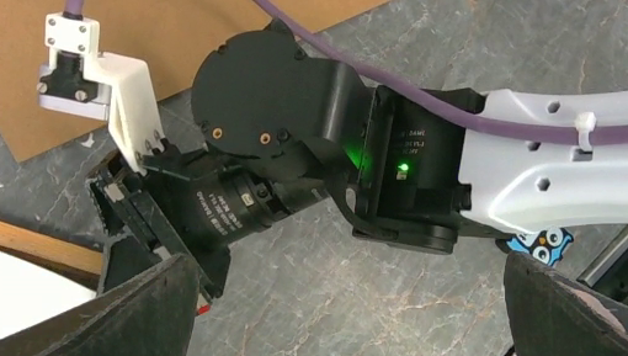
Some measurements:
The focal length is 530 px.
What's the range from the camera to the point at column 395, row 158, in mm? 277 mm
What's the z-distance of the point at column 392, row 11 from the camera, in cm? 47 cm
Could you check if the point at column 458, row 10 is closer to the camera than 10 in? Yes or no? no
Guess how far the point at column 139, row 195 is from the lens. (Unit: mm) 286 mm
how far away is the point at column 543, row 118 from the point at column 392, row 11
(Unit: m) 0.28 m
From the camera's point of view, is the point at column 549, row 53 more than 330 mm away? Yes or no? yes
